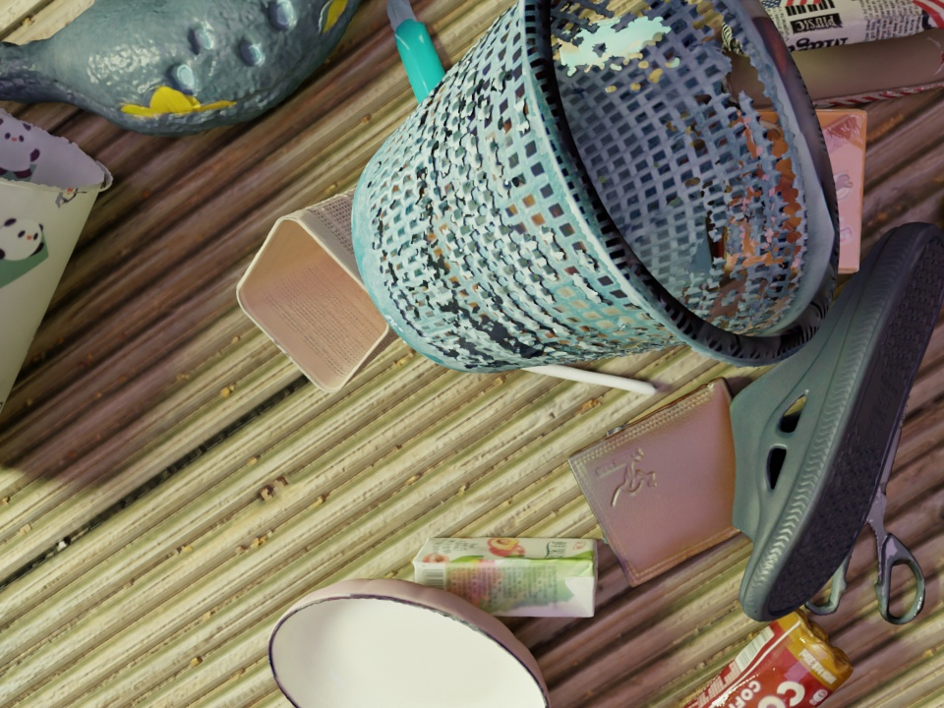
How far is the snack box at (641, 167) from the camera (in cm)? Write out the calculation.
Opposite edges: (676, 3), (676, 296)
Physical size ≈ 19.2 cm
Apparent size = 296 - 3 = 293 px
Focal length ≈ 900 px
Distance = focal length * physical size / apparent size = 900 * 19.2 / 293 = 59.0 cm
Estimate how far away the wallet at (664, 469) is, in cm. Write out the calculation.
Opposite edges: (575, 476), (730, 396)
Physical size ≈ 12.0 cm
Apparent size = sqrt((730 - 575)^2 + (476 - 396)^2) = 174 px
Distance = focal length * physical size / apparent size = 900 * 12.0 / 174 = 62.1 cm
